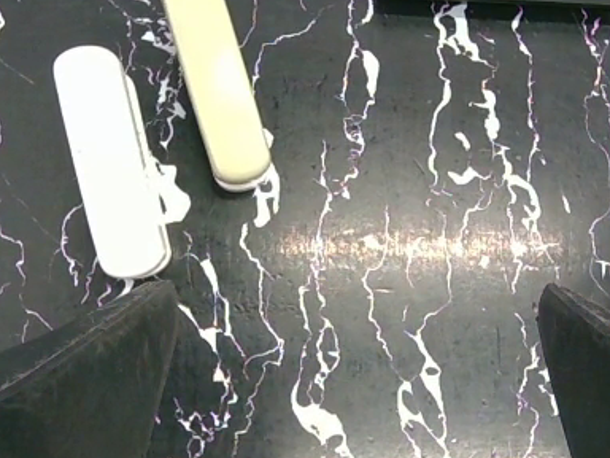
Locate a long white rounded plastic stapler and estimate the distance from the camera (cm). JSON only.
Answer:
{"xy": [111, 163], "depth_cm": 28.3}

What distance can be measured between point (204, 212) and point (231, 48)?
0.085 m

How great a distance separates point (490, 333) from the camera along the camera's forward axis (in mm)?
329

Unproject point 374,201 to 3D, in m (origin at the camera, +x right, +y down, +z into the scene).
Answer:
(0.038, -0.015, 0.334)

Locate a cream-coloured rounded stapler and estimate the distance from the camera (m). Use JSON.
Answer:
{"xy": [220, 75], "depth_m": 0.291}

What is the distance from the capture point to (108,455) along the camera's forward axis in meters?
0.116

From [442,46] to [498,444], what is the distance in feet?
0.724

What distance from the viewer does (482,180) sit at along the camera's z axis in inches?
13.37

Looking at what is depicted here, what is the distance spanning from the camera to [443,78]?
1.134 feet

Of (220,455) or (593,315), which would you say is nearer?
(593,315)

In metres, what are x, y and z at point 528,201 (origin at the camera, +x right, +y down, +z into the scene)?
(0.126, -0.016, 0.340)

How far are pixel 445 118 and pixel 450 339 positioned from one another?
0.399ft

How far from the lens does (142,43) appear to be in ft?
1.106

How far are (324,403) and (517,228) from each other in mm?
141

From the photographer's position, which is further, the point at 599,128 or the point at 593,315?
the point at 599,128

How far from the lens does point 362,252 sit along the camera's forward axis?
1.084 feet

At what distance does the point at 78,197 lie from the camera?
32.5 cm

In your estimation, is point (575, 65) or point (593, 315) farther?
point (575, 65)

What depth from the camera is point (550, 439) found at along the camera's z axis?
32.4 cm
